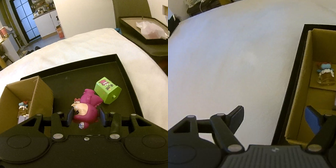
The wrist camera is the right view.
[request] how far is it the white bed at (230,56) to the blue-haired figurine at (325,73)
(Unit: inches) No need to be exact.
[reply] 11 in
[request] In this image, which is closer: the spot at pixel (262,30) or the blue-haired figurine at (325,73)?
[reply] The blue-haired figurine at (325,73)
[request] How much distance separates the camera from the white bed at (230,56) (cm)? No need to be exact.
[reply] 42 cm
